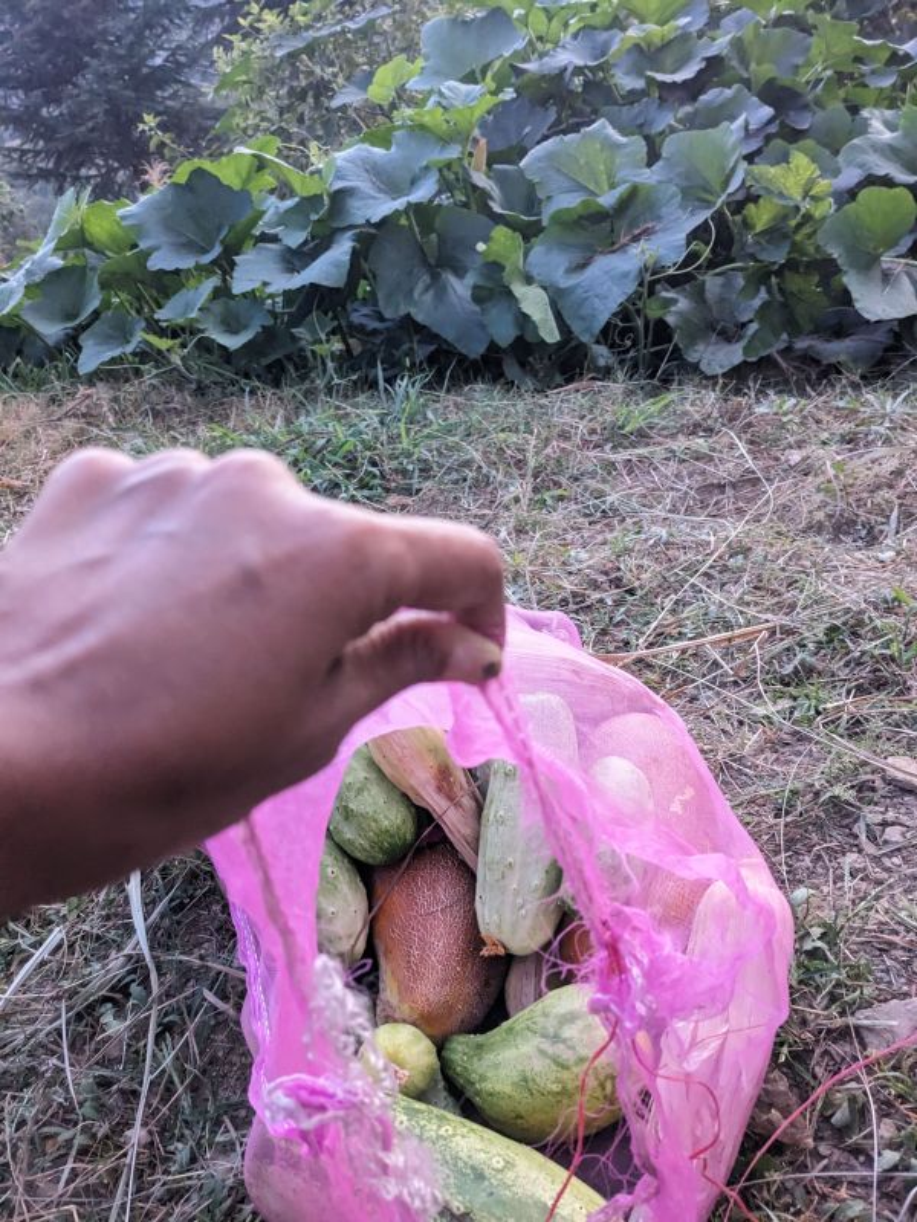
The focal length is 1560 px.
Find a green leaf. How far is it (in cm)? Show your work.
Pixel: (607, 252)
Opposite edges: (552, 297), (677, 196)
Size in pixels = √((677 - 552)² + (297 - 196)²) = 161 px
Real size ≈ 23.6 cm
Distance = focal length × real size / size in pixels = 1560 × 23.6 / 161 = 228.7 cm
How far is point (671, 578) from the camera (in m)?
1.625
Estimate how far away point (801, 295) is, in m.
2.284
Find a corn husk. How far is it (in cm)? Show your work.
Pixel: (433, 784)
Opposite edges: (393, 730), (476, 869)
Size in pixels = √((476 - 393)² + (869 - 730)²) = 162 px
Real size ≈ 11.9 cm
Distance = focal length × real size / size in pixels = 1560 × 11.9 / 162 = 114.6 cm
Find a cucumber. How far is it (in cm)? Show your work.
Pixel: (514, 871)
Opposite edges: (503, 761), (521, 956)
Size in pixels = √((521 - 503)² + (956 - 761)²) = 196 px
Real size ≈ 13.6 cm
Distance = focal length × real size / size in pixels = 1560 × 13.6 / 196 = 108.2 cm
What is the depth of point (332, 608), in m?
0.649
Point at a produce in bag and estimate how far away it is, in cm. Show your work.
Pixel: (431, 946)
Opposite edges: (416, 853), (445, 1037)
Size in pixels = √((445 - 416)² + (1037 - 853)²) = 186 px
Real size ≈ 13.3 cm
Distance = focal length × real size / size in pixels = 1560 × 13.3 / 186 = 111.5 cm
